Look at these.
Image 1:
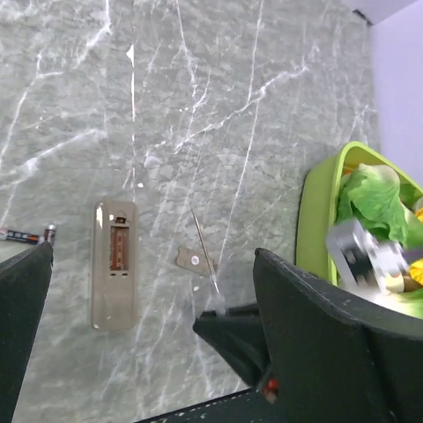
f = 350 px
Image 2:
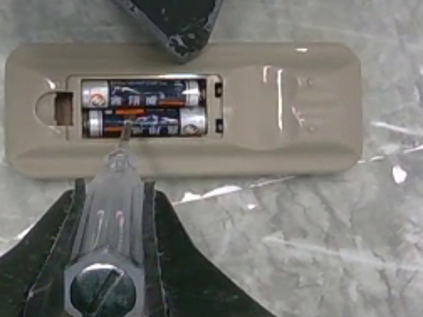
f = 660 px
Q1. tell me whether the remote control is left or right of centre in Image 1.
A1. Left

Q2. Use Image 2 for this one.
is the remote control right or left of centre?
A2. Right

